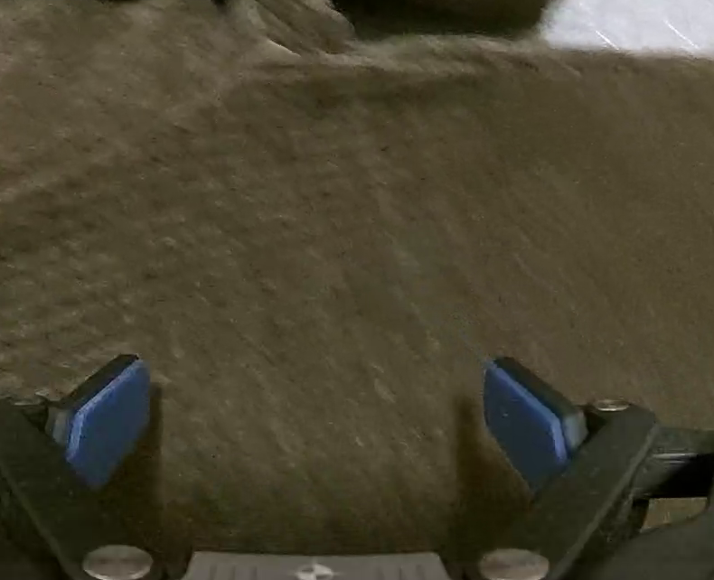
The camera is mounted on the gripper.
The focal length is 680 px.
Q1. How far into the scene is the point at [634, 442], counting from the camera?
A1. Around 9.1 centimeters.

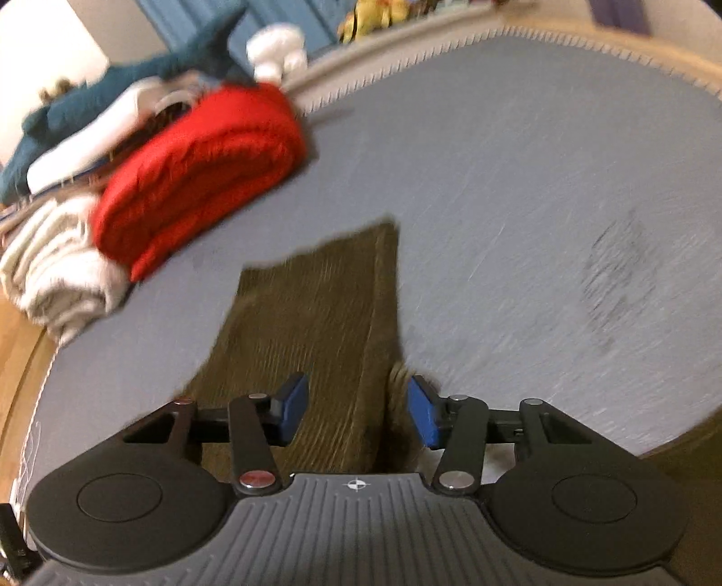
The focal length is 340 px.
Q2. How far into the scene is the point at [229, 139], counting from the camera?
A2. Around 59.7 centimeters.

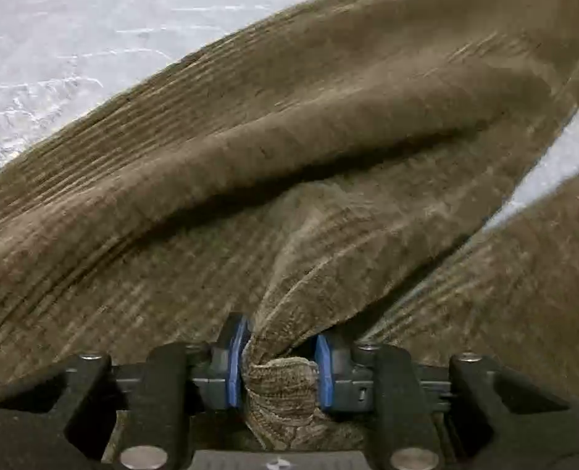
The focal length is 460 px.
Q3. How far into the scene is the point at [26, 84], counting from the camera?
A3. Around 30.9 centimeters.

